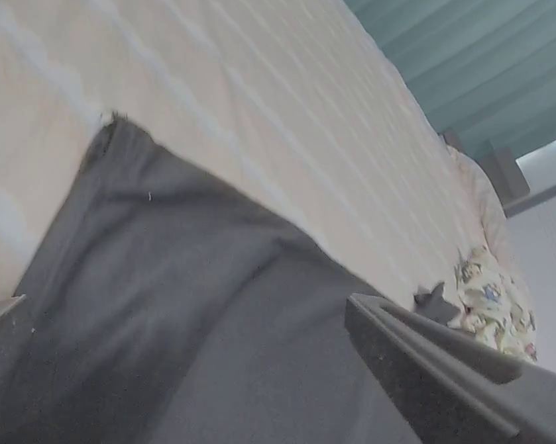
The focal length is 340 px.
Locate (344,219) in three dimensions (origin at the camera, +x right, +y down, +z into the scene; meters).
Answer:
(0.069, -0.002, 0.372)

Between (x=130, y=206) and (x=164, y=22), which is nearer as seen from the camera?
(x=130, y=206)

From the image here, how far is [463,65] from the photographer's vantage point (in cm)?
144.3

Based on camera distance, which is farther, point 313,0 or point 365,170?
point 313,0

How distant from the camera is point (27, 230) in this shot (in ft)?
0.403

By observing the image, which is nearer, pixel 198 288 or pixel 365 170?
pixel 198 288

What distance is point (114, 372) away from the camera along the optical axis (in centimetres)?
13.3

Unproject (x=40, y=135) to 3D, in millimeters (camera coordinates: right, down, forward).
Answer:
(-113, -38, 135)

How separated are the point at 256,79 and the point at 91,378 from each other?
0.961 feet

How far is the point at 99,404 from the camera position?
0.124 metres

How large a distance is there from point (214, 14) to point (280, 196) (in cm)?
19.8

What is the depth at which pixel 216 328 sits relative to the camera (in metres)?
0.185

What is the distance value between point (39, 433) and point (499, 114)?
6.631ft

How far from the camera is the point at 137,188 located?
0.167 meters

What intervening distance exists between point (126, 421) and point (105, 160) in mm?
122

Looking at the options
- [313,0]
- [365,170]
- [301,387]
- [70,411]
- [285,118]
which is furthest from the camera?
[313,0]

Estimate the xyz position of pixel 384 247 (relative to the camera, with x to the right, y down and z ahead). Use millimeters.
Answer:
(131, 33, 438)

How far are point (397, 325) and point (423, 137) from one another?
1.002 metres

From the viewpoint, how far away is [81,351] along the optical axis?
125mm

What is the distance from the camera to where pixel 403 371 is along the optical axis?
0.269ft

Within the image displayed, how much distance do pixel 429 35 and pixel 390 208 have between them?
126.6cm

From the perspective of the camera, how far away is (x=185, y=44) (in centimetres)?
25.0

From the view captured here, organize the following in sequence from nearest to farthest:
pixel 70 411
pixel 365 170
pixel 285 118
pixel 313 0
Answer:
pixel 70 411 < pixel 285 118 < pixel 365 170 < pixel 313 0
